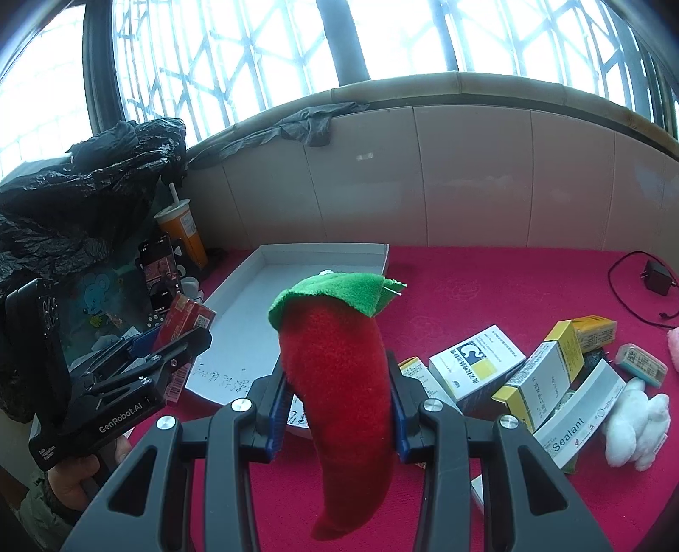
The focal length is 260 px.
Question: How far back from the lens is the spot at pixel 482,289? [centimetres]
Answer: 33.5 cm

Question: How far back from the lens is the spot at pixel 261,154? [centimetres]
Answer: 44.4 cm

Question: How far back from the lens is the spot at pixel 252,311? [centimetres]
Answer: 40.3 cm

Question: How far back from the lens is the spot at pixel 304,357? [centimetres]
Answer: 8.7 cm

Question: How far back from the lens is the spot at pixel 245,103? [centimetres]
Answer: 57.9 cm

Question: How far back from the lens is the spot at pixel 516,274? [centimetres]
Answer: 34.0 cm

